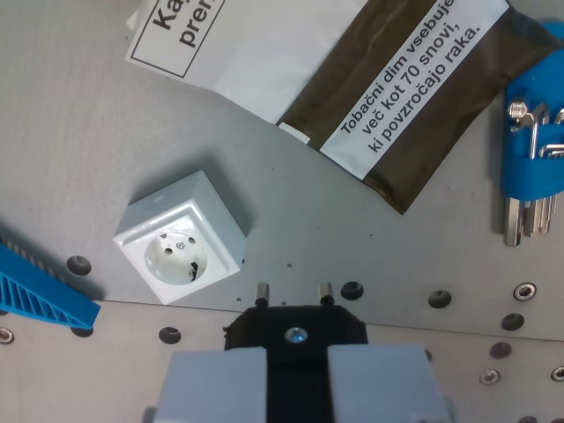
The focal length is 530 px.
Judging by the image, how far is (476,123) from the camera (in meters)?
0.364

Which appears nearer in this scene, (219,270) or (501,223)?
(219,270)

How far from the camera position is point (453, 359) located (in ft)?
1.512

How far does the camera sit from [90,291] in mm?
423

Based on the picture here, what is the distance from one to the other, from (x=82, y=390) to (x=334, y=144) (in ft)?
1.017

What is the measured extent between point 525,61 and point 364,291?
20.0 centimetres

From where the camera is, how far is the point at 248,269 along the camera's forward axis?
41.5 cm

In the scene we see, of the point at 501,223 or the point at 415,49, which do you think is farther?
the point at 501,223

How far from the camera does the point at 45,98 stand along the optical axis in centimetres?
35.3

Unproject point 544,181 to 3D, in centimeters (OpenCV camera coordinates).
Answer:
(17.4, -2.7, 36.1)

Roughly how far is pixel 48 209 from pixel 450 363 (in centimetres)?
34.8

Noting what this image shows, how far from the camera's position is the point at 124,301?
0.429m

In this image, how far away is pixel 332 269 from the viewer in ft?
1.365

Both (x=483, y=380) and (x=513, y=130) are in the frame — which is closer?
(x=513, y=130)

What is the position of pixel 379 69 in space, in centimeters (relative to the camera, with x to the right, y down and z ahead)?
(6.1, -9.7, 33.9)

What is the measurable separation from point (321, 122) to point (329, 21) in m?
0.063

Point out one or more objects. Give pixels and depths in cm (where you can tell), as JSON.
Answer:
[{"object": "white socket", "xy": [181, 238], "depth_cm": 36.3}, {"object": "black plug", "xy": [295, 333]}]

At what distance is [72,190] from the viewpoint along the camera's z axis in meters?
0.383
